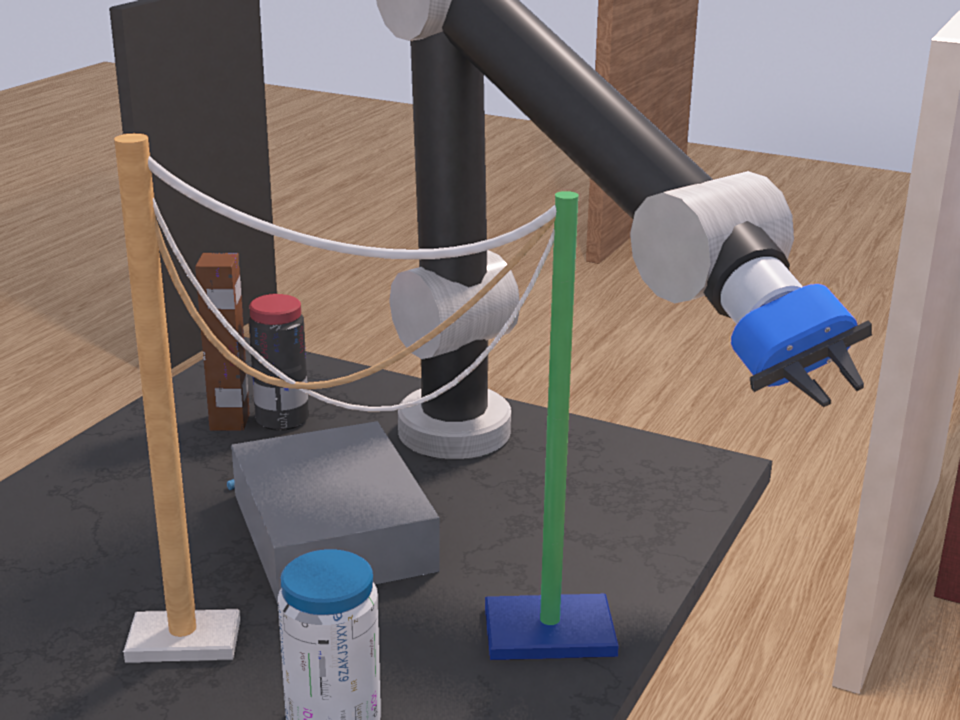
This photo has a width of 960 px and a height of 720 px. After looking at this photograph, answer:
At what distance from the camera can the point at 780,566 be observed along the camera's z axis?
2825mm

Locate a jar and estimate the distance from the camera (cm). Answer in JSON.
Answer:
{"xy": [329, 637], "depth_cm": 97.9}

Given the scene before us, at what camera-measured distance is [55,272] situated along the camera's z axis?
4.335 meters

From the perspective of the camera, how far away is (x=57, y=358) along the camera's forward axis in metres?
3.735

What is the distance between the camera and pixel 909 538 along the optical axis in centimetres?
274.0

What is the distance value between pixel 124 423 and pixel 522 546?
1.693 feet

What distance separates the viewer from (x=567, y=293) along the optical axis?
40.21 inches

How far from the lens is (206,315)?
1443 mm

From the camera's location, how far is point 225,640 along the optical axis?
3.708 feet

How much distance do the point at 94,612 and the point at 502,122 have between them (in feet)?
16.752

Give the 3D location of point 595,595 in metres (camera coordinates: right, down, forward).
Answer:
(0.105, 0.214, 1.195)

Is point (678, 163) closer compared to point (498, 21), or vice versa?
point (678, 163)

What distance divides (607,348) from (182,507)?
9.246 feet

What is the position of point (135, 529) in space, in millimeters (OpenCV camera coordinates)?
(-344, 169, 1315)

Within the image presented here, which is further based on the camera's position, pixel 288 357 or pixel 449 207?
pixel 288 357

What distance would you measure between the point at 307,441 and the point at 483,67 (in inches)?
16.45

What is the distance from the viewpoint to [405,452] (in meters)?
1.462

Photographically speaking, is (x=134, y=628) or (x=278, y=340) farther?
(x=278, y=340)
